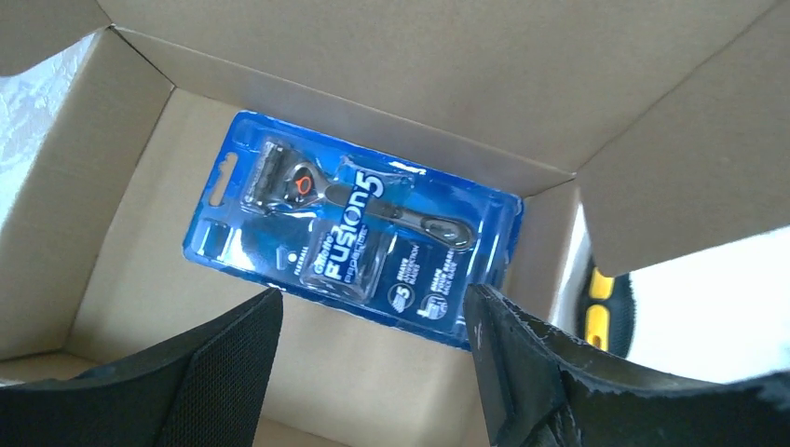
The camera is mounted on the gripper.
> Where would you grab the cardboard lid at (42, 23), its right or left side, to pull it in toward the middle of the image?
right
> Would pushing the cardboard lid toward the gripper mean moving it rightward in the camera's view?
yes
